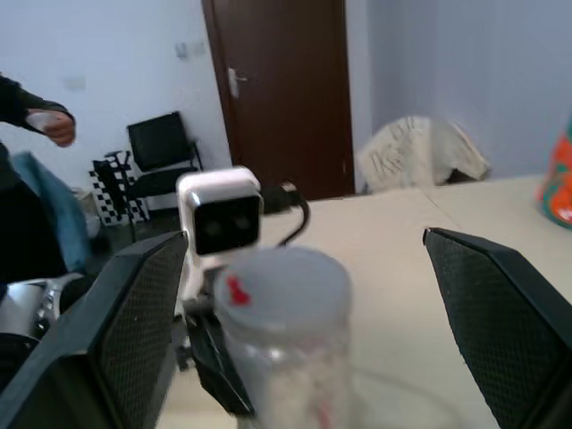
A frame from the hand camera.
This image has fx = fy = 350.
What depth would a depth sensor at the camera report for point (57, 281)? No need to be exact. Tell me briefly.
Seen from the camera, point (57, 281) lies at a depth of 32 cm.

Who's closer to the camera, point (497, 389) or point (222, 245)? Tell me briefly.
In the depth comparison of point (497, 389) and point (222, 245), the closer one is point (497, 389).

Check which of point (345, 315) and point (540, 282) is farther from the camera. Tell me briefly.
As for point (345, 315) and point (540, 282), the farther away is point (345, 315).

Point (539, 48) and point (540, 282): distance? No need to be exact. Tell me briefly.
The Euclidean distance from point (539, 48) to point (540, 282) measures 105 cm.

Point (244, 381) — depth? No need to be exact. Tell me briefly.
In camera coordinates, point (244, 381) has a depth of 14 cm.

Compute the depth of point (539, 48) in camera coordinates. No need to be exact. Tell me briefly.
In camera coordinates, point (539, 48) has a depth of 84 cm.

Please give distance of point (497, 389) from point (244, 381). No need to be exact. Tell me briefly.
As the crow flies, point (497, 389) to point (244, 381) is 10 cm.

